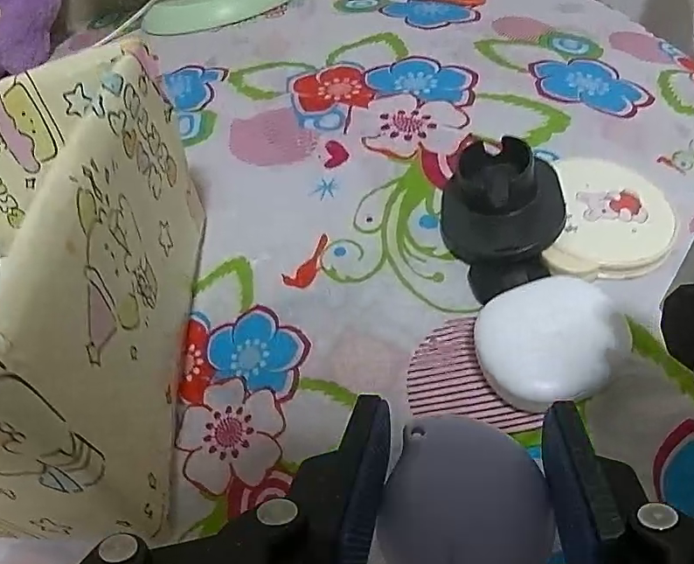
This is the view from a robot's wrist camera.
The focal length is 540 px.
### Can you measure the round cream disc at (x=619, y=224) to the floral cloth at (x=544, y=84)? [millimeters] Answer in JSON.
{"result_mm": 146}

### Can you measure point (x=321, y=279) to the grey-purple ball at (x=466, y=517)? [millimeters] Answer in JSON.
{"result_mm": 136}

### Can you measure point (x=424, y=3) to the yellow bin at (x=20, y=329)? [millimeters] Answer in JSON.
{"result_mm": 438}

### Can you measure point (x=274, y=408) to point (x=331, y=217)? [millimeters] Answer in JSON.
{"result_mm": 98}

### Can you measure point (x=468, y=506) to point (x=263, y=209)? [millimeters] Answer in JSON.
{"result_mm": 186}

### How much farther from the viewer is the floral cloth at (x=544, y=84) than the grey-purple ball at (x=466, y=517)? [millimeters] Answer in JSON.
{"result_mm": 214}

